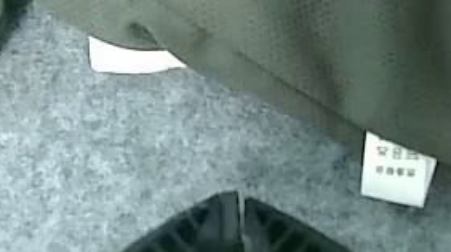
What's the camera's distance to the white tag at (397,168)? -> 15.6 cm.
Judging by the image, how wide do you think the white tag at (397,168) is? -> 1.6 cm.
